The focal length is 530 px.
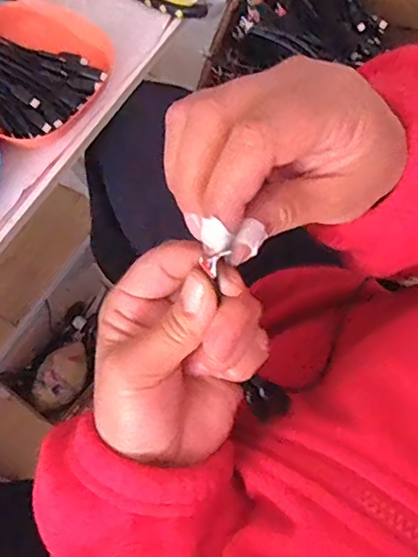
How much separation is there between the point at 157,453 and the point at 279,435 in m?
0.065

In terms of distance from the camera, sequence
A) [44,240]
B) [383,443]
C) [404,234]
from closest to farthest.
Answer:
[383,443], [404,234], [44,240]

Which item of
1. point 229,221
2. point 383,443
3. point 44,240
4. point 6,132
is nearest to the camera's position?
point 229,221

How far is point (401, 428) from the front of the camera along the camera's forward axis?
0.221 m

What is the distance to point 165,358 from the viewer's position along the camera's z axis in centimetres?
22.6

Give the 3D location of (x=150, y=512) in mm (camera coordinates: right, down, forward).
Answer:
(-26, 106, 231)

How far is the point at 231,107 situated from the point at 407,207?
120 millimetres

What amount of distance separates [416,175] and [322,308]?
0.591 ft

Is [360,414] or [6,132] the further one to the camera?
[6,132]

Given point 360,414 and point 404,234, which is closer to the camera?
point 360,414

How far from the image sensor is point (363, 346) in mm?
309

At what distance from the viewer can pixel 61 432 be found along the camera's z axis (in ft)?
0.861

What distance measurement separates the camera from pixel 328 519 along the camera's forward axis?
0.210 metres

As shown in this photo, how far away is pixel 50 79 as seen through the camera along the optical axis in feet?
1.535

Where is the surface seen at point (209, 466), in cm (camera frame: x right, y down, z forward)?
(0.0, 9.0, 25.0)

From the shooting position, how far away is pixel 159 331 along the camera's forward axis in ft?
0.743

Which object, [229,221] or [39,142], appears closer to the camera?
[229,221]

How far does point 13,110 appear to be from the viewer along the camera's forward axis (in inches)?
17.55

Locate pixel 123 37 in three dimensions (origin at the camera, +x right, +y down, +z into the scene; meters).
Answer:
(-0.082, -0.227, 0.513)

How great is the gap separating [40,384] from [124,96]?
514 mm

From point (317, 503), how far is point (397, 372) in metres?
0.071

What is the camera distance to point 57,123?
443mm

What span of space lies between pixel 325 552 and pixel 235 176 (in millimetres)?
145
